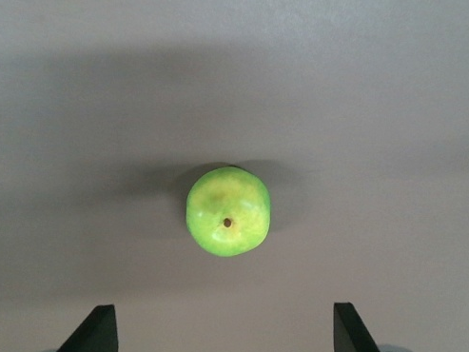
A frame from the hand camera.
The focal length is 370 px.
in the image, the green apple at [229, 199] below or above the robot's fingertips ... above
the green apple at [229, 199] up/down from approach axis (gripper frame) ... 2.1 centimetres up
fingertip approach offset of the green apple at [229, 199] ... 16.2 centimetres
